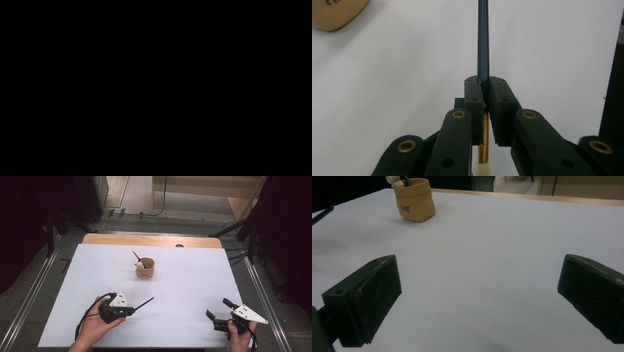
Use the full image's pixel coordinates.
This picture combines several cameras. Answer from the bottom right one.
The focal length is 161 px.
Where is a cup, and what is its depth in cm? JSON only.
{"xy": [413, 199], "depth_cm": 32.7}
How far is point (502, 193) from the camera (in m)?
0.520
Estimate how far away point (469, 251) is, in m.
0.256
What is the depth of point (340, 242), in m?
0.324
